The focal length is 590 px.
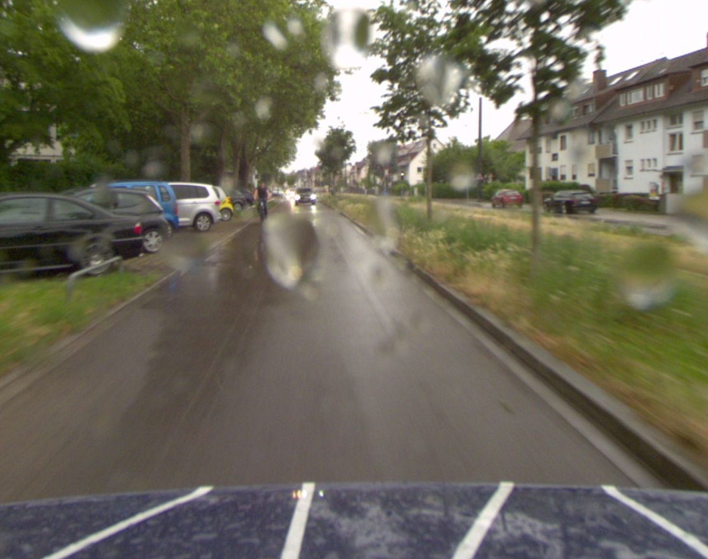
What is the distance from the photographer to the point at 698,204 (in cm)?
3361

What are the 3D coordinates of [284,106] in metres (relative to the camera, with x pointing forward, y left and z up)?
(31.36, 3.97, 9.65)

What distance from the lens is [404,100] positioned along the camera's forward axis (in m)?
14.2

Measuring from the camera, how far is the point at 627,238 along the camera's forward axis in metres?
18.7

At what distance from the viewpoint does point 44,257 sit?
28.8 ft

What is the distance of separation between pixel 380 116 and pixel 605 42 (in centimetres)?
750

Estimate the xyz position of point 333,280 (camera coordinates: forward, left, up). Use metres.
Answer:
(9.99, 0.41, 0.02)

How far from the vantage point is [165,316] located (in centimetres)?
768

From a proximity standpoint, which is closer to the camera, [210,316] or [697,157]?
[210,316]

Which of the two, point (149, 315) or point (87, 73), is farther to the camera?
point (87, 73)

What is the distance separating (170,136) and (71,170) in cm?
1788

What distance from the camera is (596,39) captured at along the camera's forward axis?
6687mm

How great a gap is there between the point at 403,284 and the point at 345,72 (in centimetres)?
1959

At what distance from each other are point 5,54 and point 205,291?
11.1m

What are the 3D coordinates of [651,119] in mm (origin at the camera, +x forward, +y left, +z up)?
(42756, -21187, 11641)

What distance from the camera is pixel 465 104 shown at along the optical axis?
1411cm

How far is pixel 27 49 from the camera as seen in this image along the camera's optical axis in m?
15.7

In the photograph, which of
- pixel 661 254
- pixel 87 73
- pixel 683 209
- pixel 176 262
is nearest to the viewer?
pixel 176 262

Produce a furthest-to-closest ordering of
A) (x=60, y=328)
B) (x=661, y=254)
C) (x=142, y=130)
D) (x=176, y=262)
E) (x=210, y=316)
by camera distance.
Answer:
1. (x=142, y=130)
2. (x=661, y=254)
3. (x=176, y=262)
4. (x=210, y=316)
5. (x=60, y=328)

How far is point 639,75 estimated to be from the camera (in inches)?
1974

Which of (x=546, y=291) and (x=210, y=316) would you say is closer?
(x=546, y=291)

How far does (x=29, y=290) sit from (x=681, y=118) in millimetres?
42522

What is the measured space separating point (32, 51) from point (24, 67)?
0.61 m
